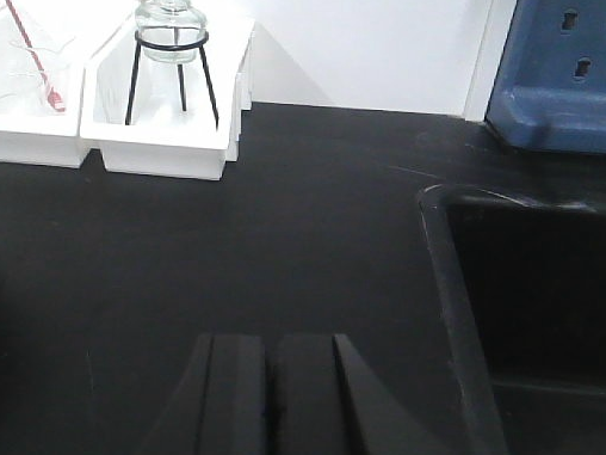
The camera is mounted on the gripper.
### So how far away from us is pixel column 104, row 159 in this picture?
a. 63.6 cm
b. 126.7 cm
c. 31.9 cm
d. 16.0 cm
a. 63.6 cm

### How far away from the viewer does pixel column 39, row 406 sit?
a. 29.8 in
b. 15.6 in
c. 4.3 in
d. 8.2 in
b. 15.6 in

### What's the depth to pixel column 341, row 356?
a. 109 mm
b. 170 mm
a. 109 mm

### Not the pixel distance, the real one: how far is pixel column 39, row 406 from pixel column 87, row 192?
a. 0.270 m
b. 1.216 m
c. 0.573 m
a. 0.270 m

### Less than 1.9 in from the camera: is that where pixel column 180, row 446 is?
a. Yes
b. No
b. No

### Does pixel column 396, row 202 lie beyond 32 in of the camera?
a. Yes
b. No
b. No

